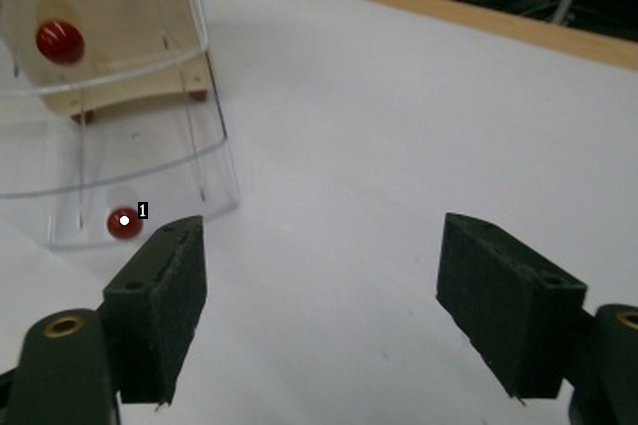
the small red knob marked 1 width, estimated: 1.6 centimeters
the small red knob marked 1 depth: 18.7 centimeters
